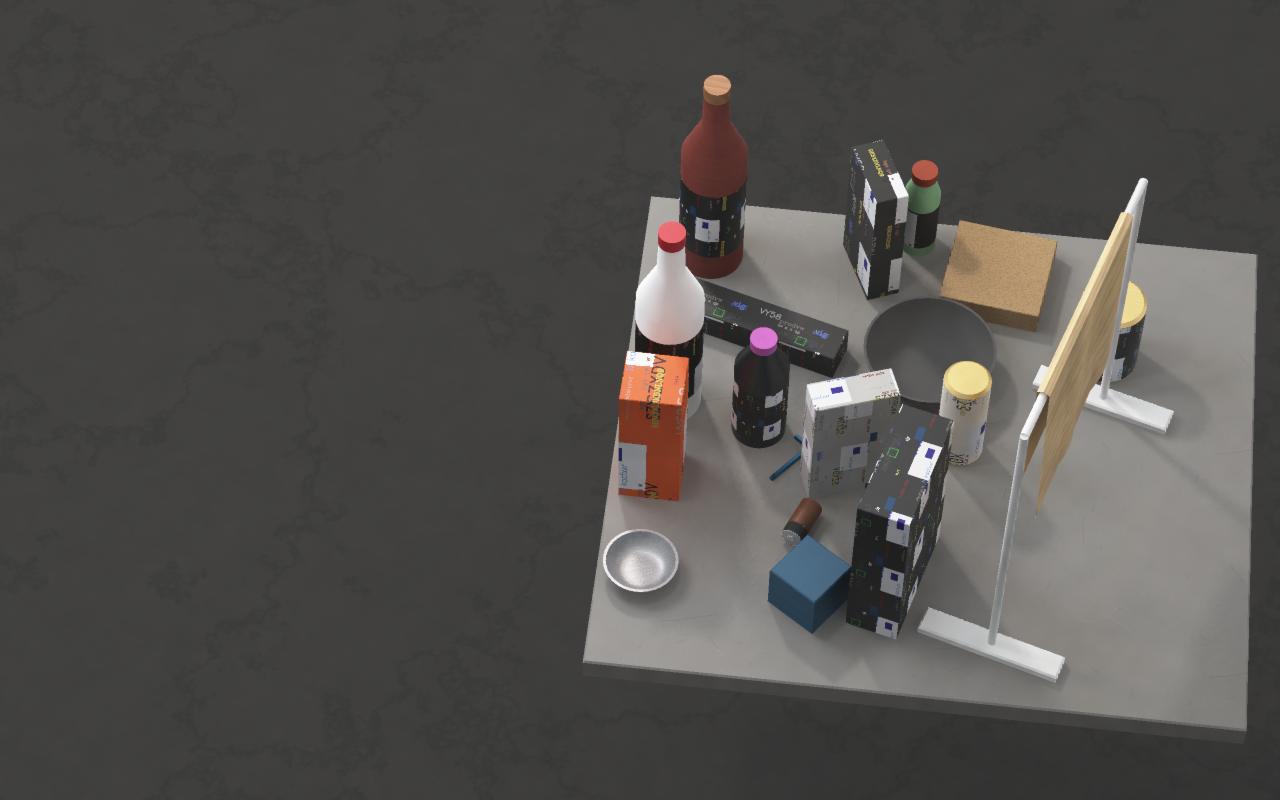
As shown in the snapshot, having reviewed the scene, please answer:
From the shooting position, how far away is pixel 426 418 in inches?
199.14

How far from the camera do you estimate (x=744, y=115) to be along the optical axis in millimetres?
5381

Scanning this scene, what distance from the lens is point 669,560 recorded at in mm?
4093

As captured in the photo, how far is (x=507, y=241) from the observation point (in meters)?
5.240

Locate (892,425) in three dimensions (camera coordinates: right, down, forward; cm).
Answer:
(27.7, 2.8, 407.7)

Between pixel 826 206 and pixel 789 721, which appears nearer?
pixel 789 721

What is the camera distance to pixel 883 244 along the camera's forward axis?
4244 millimetres

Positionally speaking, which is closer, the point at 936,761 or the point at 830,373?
the point at 830,373

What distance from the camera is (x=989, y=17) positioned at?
18.036ft

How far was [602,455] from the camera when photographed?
5.025 m

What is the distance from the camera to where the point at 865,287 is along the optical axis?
431.5cm

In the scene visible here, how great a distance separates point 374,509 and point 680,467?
0.945 metres

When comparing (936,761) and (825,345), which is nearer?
(825,345)

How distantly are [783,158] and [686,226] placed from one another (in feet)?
3.517

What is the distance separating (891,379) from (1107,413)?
316mm

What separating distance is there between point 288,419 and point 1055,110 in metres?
1.217

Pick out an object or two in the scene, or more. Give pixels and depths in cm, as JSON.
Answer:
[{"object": "can", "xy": [966, 409], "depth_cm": 409.4}]

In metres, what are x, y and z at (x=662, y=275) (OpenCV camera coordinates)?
(0.024, -0.135, 4.036)
